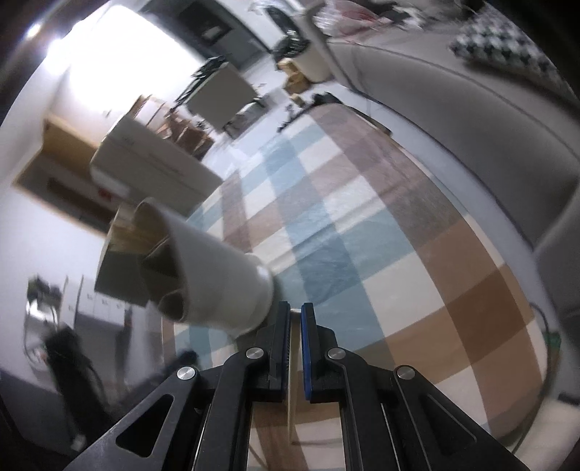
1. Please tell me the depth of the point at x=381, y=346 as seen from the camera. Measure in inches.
It's roughly 7.3 in from the lens.
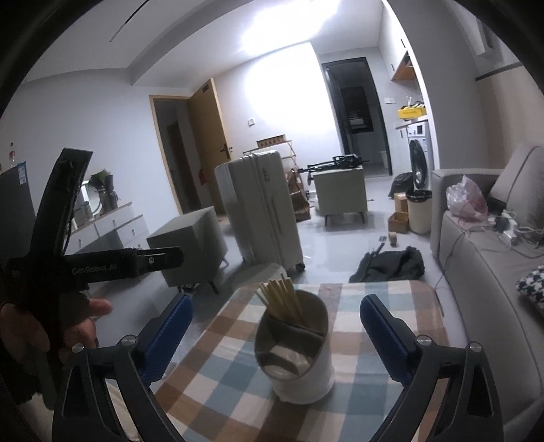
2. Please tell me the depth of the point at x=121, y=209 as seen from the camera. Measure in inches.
It's roughly 59.1 in from the lens.
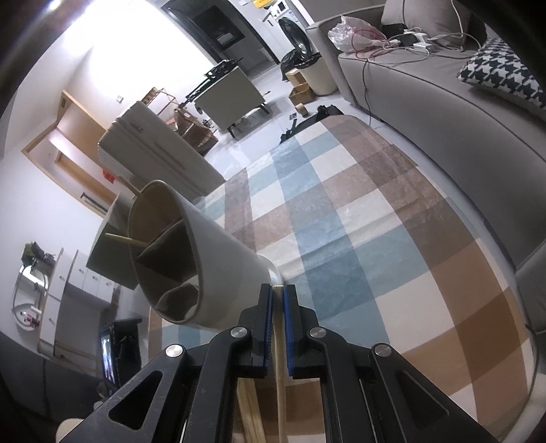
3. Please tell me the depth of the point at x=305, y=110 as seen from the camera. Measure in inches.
It's roughly 44.4 in from the lens.
